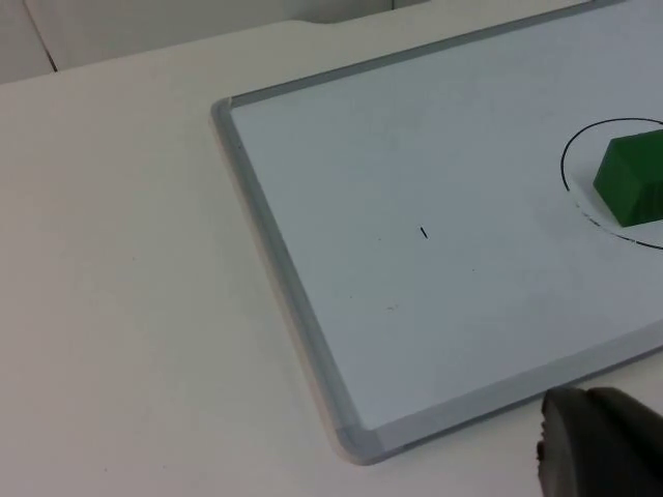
**For this photo, is the spot at pixel <359, 155> or the spot at pixel <350, 445> closer to the camera?**
The spot at pixel <350, 445>

**depth of the spot at pixel <604, 178>
Spell it out.**
Fifty-one centimetres

**What's the length of the vector from the spot at pixel <604, 178> to the spot at pixel <574, 249>? Spell it out.**
Seven centimetres

**Is the gap between the camera and the spot at pixel <574, 249> smaller than 60 centimetres? (yes/no)**
Yes

